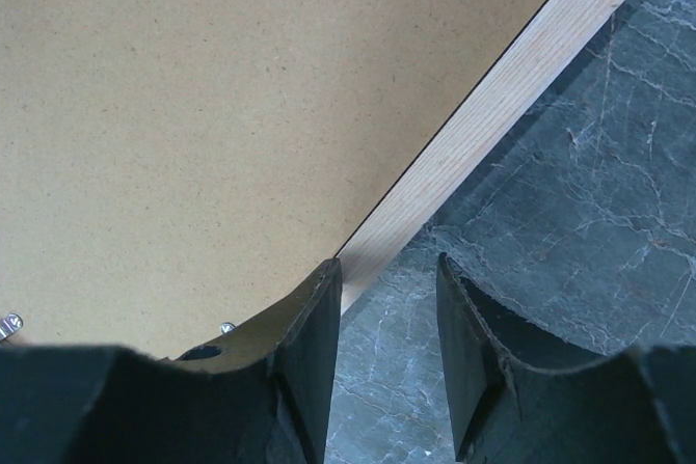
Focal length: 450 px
Query: Give me the depth of the small metal clip at (2,329). No need to be exact.
Result: 21 centimeters
Query: Estimate how far the small metal clip at (2,329) sits to the left or right of the gripper tips. No need to be exact.
Result: 18 centimeters to the left
